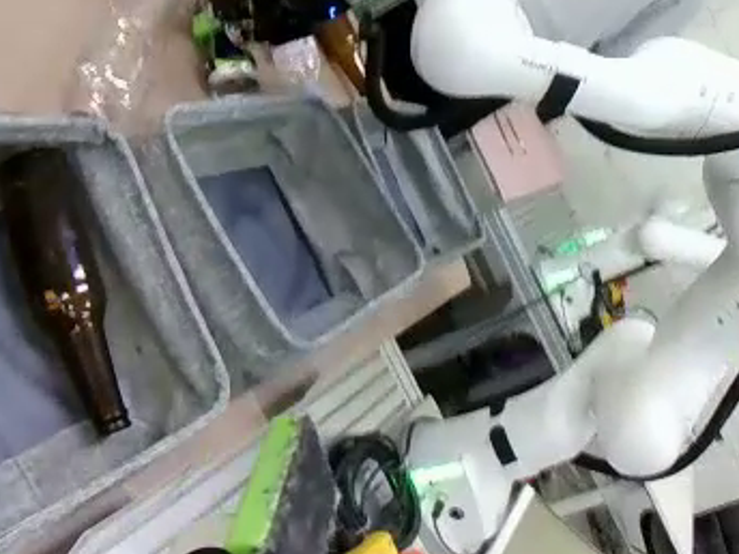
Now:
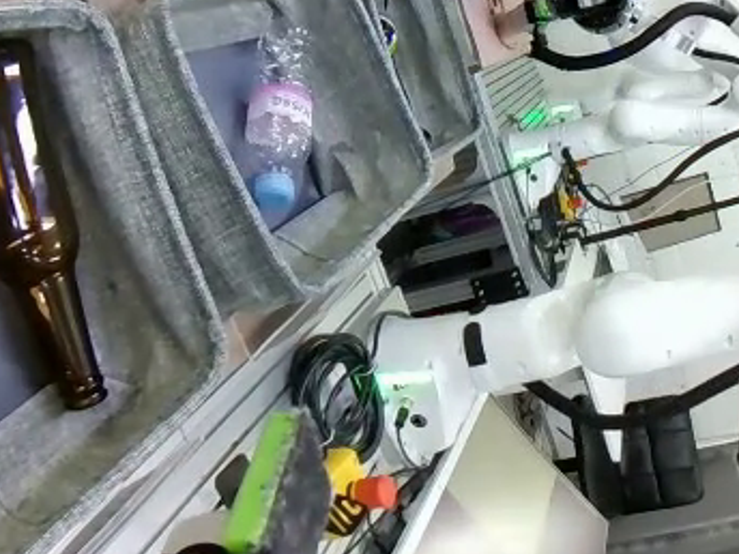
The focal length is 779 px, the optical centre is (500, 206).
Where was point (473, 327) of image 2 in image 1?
[500, 427]
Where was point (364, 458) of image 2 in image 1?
[402, 545]
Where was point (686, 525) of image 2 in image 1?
out of view
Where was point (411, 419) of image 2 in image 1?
[448, 511]
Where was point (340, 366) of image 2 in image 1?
[372, 462]
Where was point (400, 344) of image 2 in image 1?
[431, 443]
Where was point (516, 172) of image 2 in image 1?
[551, 296]
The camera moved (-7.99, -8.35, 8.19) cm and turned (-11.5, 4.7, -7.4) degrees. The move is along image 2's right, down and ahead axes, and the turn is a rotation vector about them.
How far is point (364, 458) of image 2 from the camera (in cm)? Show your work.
Match in image 1: (402, 545)
Lens distortion: too large to triangulate
Depth by eye ≈ 90.3 cm
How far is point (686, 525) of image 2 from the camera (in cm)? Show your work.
Match in image 1: out of view, so can't triangulate
Depth by eye ≈ 285.2 cm
